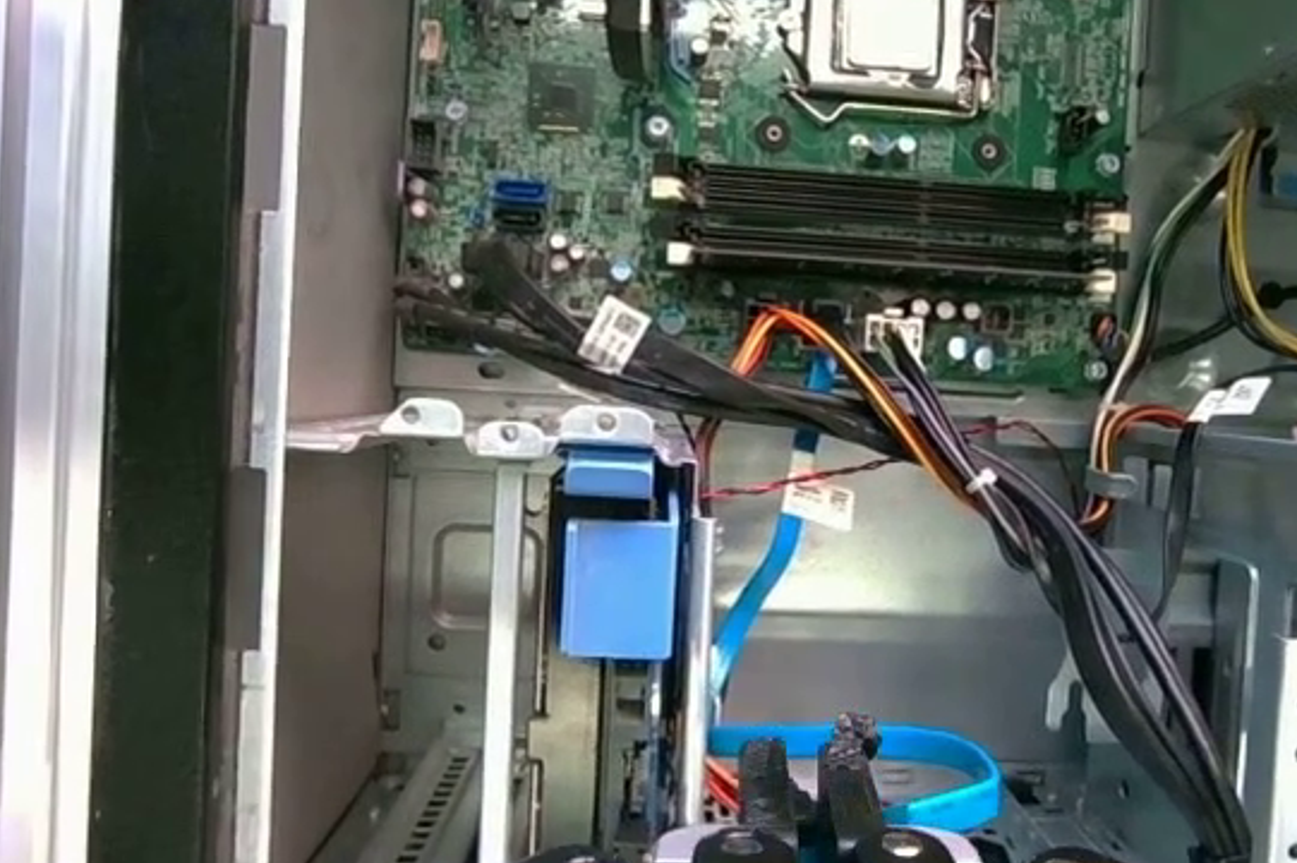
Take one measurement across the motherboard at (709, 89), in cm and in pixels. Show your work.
Physical span ≈ 24.2 cm
Endpoints: (413, 77), (1124, 108)
Span in pixels = √((1124 - 413)² + (108 - 77)²) = 712 px
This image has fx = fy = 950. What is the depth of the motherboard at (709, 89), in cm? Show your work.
Depth = focal length · physical span / span in pixels = 950 · 24.2 / 712 = 32.3 cm
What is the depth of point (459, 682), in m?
0.329
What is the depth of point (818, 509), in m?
0.287
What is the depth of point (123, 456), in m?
0.154
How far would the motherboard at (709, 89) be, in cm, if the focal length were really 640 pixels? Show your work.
Depth = focal length · physical span / span in pixels = 640 · 24.2 / 712 = 21.8 cm
